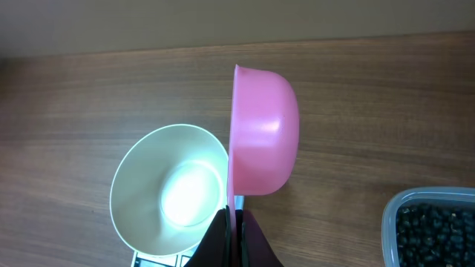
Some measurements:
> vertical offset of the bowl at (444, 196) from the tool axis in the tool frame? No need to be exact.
Down: 4 inches.
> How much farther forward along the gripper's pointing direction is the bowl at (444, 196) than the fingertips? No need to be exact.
5 inches.
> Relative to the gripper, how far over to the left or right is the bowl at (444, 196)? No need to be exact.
Right: 9 inches.
